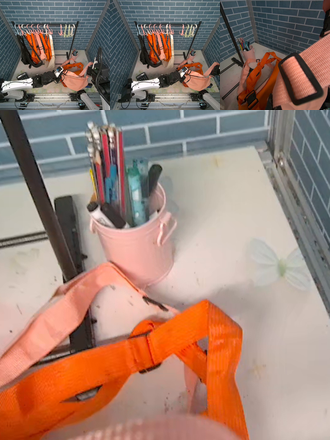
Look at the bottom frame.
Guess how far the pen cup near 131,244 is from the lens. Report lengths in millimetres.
Approximately 560 millimetres
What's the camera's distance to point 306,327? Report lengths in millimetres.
Approximately 562 millimetres
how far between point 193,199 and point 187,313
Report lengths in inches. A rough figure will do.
Approximately 10 inches
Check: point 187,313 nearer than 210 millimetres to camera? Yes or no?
No
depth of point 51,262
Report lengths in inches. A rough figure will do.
Approximately 26 inches
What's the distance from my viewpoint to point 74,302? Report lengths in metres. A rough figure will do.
Approximately 0.56 metres
